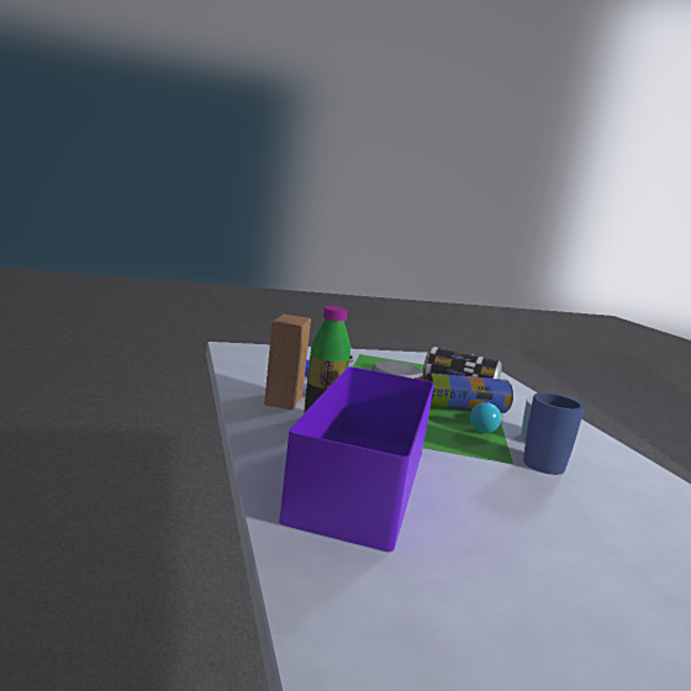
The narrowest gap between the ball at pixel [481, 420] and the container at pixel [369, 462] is 0.114 m.
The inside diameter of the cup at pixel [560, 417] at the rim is 0.051 m.
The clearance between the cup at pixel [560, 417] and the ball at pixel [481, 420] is 0.058 m.
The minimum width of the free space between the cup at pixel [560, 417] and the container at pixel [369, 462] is 0.128 m.
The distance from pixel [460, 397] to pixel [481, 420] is 0.079 m.
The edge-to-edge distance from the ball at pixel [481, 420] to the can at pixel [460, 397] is 0.040 m.
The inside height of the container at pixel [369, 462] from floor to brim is 0.090 m.
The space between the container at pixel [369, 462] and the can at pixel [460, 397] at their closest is 0.146 m.
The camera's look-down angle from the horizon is 14°.
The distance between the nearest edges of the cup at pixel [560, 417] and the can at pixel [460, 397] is 0.130 m.
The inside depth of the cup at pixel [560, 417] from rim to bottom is 0.082 m.
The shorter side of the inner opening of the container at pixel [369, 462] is 0.106 m.
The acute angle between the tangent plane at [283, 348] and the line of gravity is 0°.
